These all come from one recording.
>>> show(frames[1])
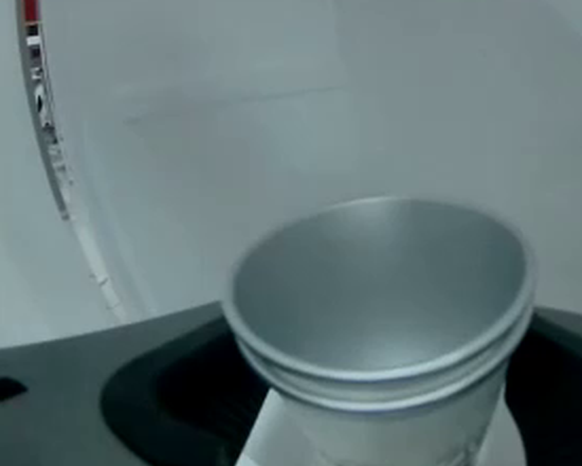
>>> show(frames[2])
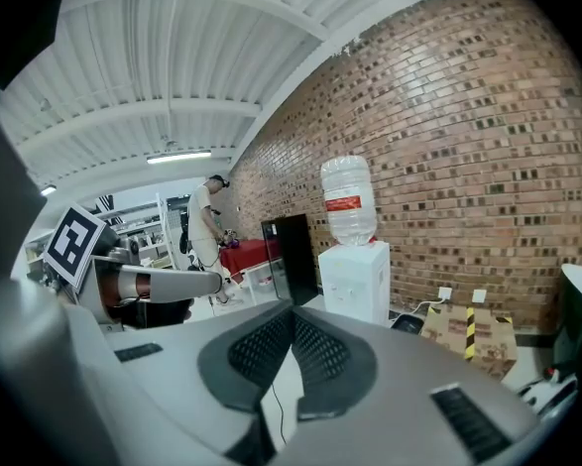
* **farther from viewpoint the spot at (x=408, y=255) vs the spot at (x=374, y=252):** The spot at (x=408, y=255).
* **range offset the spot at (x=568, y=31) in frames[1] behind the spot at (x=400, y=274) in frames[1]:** 5.3 centimetres.
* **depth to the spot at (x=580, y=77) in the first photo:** 15.7 centimetres.
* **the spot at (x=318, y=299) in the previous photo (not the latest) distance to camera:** 9.9 centimetres.
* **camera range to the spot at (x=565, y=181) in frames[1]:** 20.3 centimetres.
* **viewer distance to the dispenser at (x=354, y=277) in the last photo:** 61.6 centimetres.
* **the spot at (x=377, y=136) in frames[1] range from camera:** 27.6 centimetres.
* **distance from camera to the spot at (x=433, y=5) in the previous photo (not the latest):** 19.4 centimetres.
